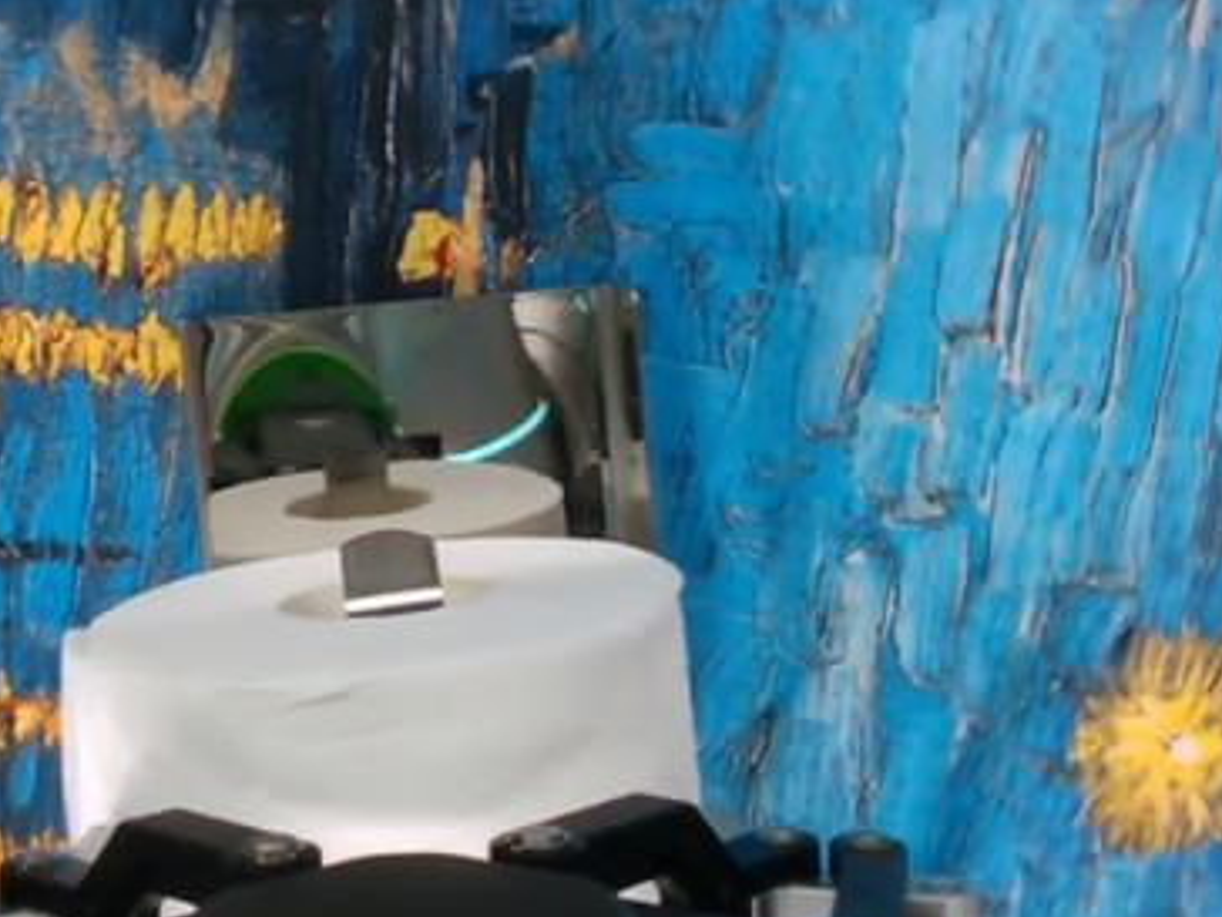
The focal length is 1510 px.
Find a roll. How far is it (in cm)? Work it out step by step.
Position in the image: (280, 515)
Endpoints: (210, 521), (561, 492)
Apparent size = √((561 − 210)² + (521 − 492)²) = 352 px
Actual size ≈ 8.1 cm
Depth = focal length × actual size / apparent size = 1510 × 8.1 / 352 = 34.7 cm
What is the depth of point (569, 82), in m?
0.336
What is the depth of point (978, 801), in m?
0.360
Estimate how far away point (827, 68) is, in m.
0.337
